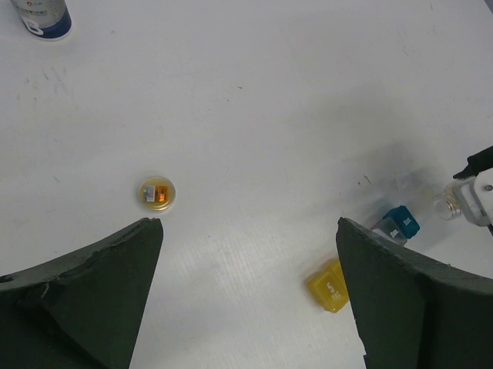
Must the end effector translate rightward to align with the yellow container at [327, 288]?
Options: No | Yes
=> Yes
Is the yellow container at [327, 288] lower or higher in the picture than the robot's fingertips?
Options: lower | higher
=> lower
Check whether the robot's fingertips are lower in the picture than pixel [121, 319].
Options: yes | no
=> no
